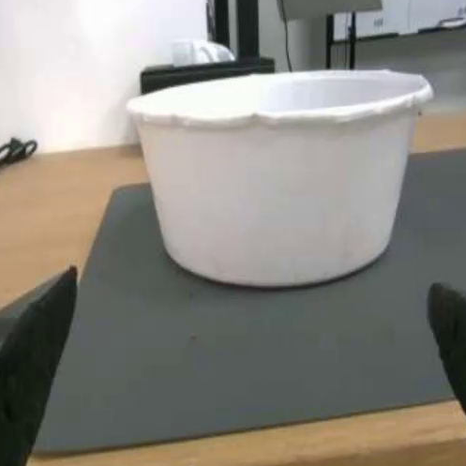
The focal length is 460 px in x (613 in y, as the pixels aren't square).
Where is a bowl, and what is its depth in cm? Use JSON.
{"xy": [279, 173], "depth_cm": 29.2}
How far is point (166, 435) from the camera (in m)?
0.227
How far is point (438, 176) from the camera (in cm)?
51.4
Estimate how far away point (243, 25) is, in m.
0.902
